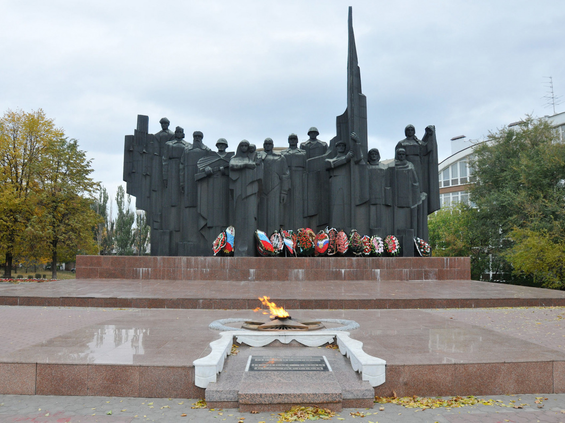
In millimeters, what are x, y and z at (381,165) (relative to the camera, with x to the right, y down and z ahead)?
(3415, -1598, 15606)

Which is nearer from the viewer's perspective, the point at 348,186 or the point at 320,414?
the point at 320,414

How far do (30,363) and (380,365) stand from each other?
3052 millimetres

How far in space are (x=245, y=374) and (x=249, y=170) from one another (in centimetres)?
1041

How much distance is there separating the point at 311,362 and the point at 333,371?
0.78ft

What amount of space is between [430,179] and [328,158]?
150 inches

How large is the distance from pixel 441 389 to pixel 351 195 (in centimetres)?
1127

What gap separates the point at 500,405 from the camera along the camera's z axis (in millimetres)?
3783

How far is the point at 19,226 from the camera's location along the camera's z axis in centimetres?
2218

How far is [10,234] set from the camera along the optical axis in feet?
73.7

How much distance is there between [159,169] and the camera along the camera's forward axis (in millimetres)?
16399

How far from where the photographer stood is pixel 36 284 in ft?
40.9

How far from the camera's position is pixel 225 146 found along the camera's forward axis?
1534 cm

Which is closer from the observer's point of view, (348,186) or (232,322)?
(232,322)

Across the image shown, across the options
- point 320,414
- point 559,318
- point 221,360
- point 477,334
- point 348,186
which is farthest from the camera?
point 348,186

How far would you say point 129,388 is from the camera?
388 cm

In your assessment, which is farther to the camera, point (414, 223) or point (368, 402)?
point (414, 223)

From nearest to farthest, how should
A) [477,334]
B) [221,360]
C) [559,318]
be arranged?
[221,360]
[477,334]
[559,318]

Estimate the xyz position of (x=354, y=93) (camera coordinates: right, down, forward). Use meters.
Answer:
(2.48, -4.04, 15.46)

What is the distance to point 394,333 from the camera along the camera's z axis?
5.50 meters

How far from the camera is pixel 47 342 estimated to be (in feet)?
15.7

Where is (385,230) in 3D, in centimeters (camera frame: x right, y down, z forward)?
(347, 65, 1527)

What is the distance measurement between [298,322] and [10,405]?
3068 mm
